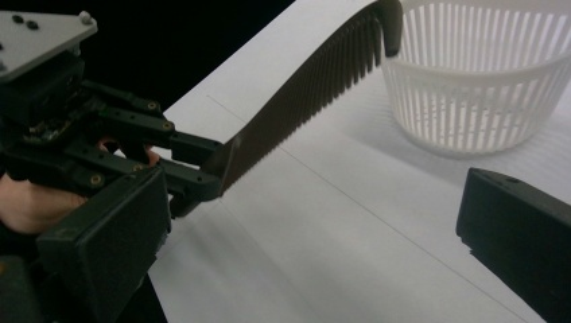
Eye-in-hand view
**Question:** Which sits closer to the camera, the spot at 170,287 or the spot at 473,141, in this frame?
**Answer:** The spot at 473,141 sits closer.

**Question:** Which sits closer to the camera, the spot at 396,66 or the basket at 477,86, in this frame?
**Answer:** The basket at 477,86 sits closer.

**Question:** Which sits closer to the camera, the comb at 310,86 or the spot at 515,166, in this frame?
**Answer:** The comb at 310,86 sits closer.

**Question:** Which sits closer to the camera, the spot at 458,128 or the spot at 509,273, in this frame?
**Answer:** The spot at 509,273 sits closer.

**Question:** Say the depth of the spot at 388,244. Use centimeters.
**Answer:** 23.6 cm.

